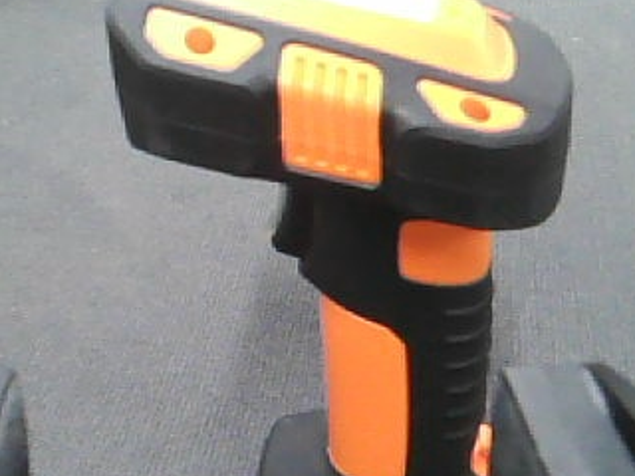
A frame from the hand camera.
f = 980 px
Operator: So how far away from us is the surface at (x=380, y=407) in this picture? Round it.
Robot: 27 cm.
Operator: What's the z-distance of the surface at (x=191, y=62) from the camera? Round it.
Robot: 20 cm.
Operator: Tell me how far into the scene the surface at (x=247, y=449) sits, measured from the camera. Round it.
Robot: 33 cm.
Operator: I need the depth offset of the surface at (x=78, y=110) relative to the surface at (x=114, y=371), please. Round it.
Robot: 15 cm.
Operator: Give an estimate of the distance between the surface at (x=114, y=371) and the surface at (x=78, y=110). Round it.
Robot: 20 cm.
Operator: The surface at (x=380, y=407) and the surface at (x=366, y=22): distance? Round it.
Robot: 11 cm.
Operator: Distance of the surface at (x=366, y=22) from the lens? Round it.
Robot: 22 cm.
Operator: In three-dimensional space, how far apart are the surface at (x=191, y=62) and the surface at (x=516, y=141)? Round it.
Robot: 7 cm.
